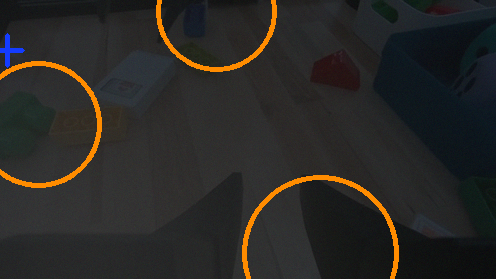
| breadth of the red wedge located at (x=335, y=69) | 6 centimeters |
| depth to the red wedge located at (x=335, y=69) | 32 centimeters |
